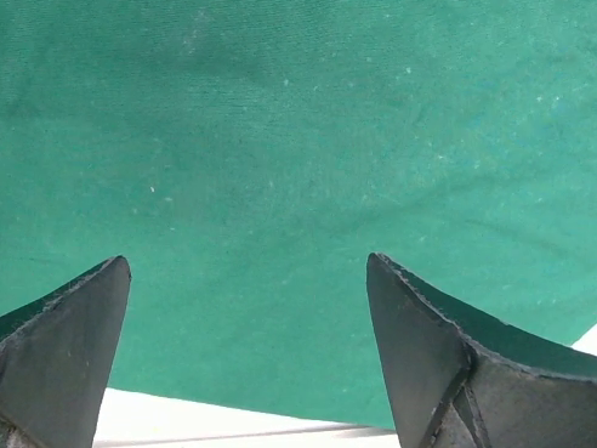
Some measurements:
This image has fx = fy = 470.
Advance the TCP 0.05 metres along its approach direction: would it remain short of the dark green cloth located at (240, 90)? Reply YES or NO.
YES.
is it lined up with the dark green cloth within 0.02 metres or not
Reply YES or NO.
YES.
